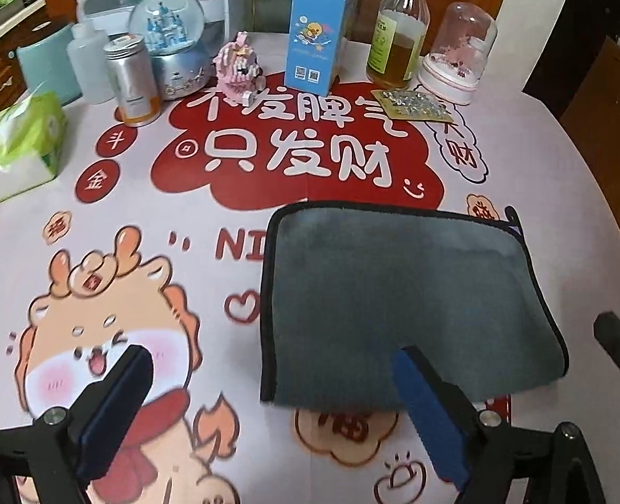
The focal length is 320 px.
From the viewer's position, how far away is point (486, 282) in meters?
0.286

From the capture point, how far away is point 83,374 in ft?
0.654

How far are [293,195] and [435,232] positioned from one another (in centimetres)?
14.6

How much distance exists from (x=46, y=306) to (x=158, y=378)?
134 millimetres

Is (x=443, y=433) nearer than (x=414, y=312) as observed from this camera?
Yes

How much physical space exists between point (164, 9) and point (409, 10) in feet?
1.047

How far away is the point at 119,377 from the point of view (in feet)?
0.263

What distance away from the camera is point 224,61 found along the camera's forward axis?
31.9 cm

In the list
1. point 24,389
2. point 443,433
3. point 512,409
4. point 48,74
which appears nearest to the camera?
point 443,433

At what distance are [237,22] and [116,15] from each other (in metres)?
0.198

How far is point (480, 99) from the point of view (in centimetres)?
50.1

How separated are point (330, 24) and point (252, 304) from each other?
32.7 cm

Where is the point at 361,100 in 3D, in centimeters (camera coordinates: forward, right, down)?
(42.1, 7.8, -21.3)

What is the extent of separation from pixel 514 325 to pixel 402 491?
7.12 inches

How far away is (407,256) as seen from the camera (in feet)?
0.943

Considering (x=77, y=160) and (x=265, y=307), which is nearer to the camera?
(x=265, y=307)

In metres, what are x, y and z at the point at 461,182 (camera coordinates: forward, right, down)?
(0.366, 0.190, -0.086)

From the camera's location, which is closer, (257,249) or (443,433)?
(443,433)

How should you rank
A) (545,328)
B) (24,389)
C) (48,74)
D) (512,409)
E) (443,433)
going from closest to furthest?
(443,433), (24,389), (512,409), (545,328), (48,74)

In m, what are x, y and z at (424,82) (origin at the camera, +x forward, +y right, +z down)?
(0.473, 0.202, -0.286)

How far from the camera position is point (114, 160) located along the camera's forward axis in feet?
1.021

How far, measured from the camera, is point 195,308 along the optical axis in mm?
245

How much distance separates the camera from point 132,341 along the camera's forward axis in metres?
0.222
